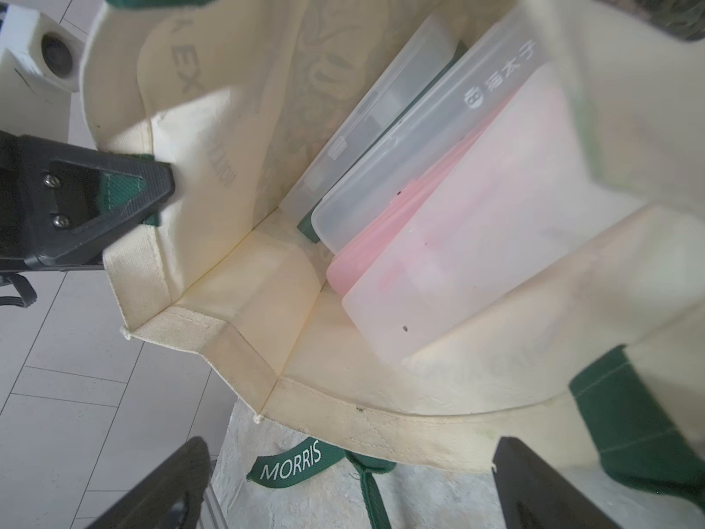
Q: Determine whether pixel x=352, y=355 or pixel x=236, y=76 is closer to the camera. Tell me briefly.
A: The closer one is pixel x=236, y=76.
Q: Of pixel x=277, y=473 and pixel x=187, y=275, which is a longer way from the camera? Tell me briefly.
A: That's pixel x=277, y=473.
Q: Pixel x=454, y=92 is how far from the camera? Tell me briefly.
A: The camera is 17.9cm from pixel x=454, y=92.
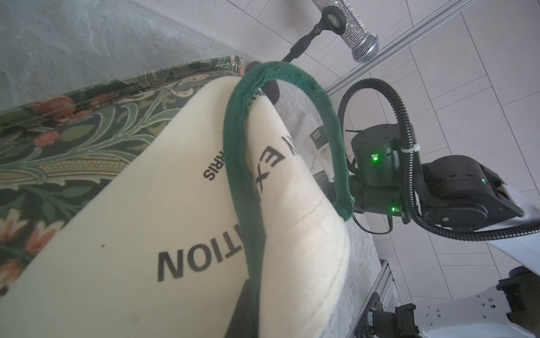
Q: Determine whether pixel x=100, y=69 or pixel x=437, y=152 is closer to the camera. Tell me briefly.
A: The closer one is pixel x=100, y=69.
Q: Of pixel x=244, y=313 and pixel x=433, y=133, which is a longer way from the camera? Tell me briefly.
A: That's pixel x=433, y=133.
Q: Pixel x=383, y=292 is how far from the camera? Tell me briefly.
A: The camera is 69.7cm from pixel x=383, y=292.
